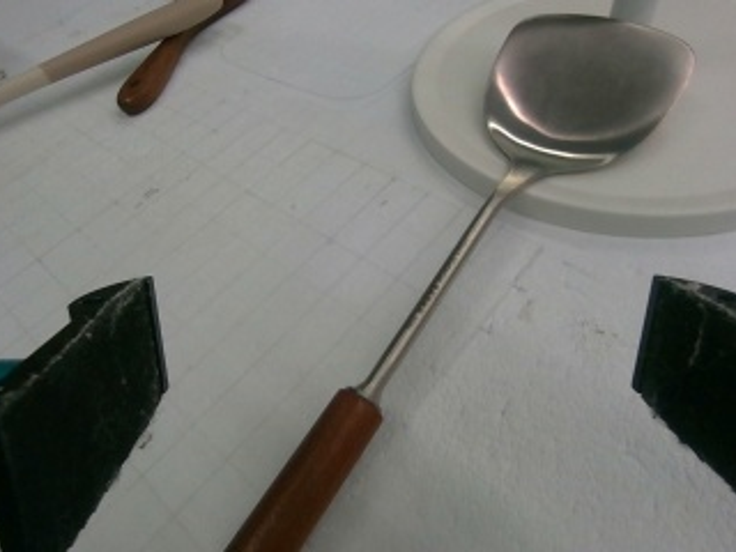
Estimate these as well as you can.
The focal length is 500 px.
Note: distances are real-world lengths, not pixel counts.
The distance from the spot at pixel (x=647, y=417) to the spot at pixel (x=263, y=26) is 0.349 metres.
The distance from the camera to the spot at pixel (x=226, y=265) comes out to 0.227 metres.
The distance between the lens and the spot at pixel (x=348, y=224) is 0.232 metres.
The image puts the spot at pixel (x=626, y=332) at a depth of 0.183 metres.
The 3D distance between the spot at pixel (x=217, y=369) and the spot at pixel (x=348, y=224) comes to 0.087 metres.
Going straight from the spot at pixel (x=226, y=265) to the spot at pixel (x=210, y=403) covers 0.067 metres.
